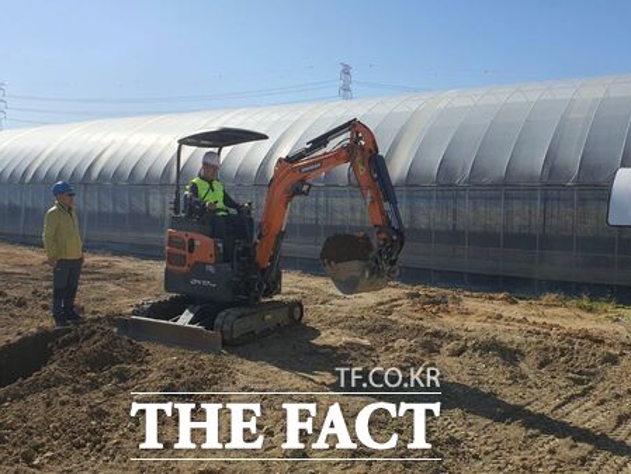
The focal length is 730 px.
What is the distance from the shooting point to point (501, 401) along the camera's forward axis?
736 cm

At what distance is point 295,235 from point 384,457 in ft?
44.5

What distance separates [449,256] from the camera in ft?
54.6

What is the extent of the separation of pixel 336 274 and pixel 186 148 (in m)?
15.1

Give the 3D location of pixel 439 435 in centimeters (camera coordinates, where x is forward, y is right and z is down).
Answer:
(638, 107, 172)

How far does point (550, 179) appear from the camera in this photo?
1529 centimetres

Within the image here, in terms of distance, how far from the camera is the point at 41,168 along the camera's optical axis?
26.6 m

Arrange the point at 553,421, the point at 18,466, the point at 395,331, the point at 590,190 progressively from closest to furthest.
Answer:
the point at 18,466 < the point at 553,421 < the point at 395,331 < the point at 590,190

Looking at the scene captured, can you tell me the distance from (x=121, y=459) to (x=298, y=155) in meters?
4.73

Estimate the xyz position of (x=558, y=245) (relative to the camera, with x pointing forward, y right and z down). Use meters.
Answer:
(15.11, 4.97, 0.17)

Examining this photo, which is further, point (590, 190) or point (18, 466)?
point (590, 190)

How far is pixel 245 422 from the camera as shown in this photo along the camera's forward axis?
6.62 meters

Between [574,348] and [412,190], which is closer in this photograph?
[574,348]

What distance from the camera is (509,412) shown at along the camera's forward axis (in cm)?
704

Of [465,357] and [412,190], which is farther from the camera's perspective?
[412,190]

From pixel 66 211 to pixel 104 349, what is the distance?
7.91 ft

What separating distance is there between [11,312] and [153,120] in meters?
17.2

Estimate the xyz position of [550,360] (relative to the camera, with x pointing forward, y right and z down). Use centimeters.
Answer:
(886, 281, 148)

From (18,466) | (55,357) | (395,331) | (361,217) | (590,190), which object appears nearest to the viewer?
(18,466)

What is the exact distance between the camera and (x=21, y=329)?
409 inches

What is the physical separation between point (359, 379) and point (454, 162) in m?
9.79

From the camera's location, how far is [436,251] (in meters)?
16.8

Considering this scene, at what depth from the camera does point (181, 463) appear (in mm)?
5746
